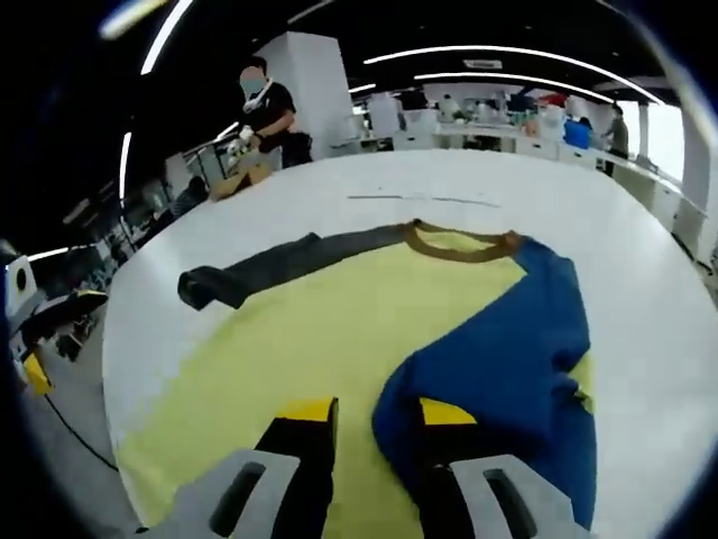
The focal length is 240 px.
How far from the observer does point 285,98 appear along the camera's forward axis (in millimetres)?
1076

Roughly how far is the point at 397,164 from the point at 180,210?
96.38 inches

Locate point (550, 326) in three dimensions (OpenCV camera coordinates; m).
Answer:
(0.123, 0.026, 0.128)

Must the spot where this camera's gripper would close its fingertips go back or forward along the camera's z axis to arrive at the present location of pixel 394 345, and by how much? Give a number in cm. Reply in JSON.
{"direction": "forward", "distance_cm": 3.3}

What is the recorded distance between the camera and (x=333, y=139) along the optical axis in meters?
2.43

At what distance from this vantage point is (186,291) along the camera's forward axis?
0.27 meters

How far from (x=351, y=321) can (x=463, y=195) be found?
0.31 metres

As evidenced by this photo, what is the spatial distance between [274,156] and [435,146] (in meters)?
1.52

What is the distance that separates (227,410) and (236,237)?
391mm

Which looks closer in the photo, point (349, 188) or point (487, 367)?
point (487, 367)

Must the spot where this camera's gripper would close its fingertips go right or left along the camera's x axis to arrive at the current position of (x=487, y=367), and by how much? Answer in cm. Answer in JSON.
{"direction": "right", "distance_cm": 5.6}

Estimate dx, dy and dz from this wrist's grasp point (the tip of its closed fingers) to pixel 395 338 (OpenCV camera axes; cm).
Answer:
(0.6, -2.0, 3.8)

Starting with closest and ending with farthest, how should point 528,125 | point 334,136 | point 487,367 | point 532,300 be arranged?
point 487,367 → point 532,300 → point 528,125 → point 334,136

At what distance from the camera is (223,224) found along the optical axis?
559 millimetres

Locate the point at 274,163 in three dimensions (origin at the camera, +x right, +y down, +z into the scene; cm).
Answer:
(-60.4, -78.2, 124.7)

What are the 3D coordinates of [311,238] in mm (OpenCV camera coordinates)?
(-82, -68, 313)

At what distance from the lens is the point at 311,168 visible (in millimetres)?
939

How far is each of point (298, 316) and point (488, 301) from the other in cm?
16.0

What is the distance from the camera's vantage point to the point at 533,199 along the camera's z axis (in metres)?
0.33

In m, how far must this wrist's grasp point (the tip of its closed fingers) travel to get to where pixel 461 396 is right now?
0.04

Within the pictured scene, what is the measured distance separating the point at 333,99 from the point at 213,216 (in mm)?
2631

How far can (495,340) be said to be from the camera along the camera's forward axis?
0.14 m

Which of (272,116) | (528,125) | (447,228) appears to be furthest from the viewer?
(528,125)

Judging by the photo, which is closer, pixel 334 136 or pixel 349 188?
pixel 349 188

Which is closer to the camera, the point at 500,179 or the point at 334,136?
the point at 500,179

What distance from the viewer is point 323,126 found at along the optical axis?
89.38 inches

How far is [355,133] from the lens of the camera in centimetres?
213.0
